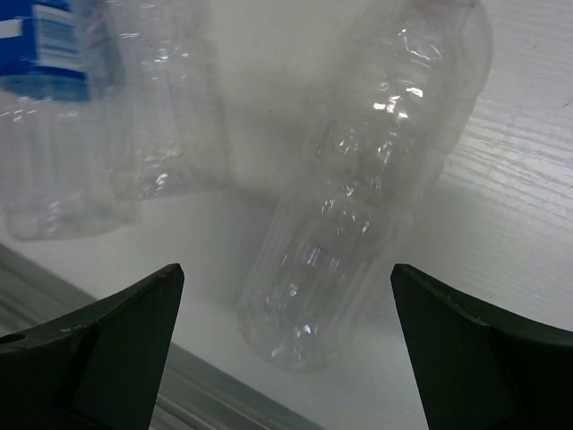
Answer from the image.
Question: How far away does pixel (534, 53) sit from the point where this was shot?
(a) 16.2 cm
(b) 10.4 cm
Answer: a

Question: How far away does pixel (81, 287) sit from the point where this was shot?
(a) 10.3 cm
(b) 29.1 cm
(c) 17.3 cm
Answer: b

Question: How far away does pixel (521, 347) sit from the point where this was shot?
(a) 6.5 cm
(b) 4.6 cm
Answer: a

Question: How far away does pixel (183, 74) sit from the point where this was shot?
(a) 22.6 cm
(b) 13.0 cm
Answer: a

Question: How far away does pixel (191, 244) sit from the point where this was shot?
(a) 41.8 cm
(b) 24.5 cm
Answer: b

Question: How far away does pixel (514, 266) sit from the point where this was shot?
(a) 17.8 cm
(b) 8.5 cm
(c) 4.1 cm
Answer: a

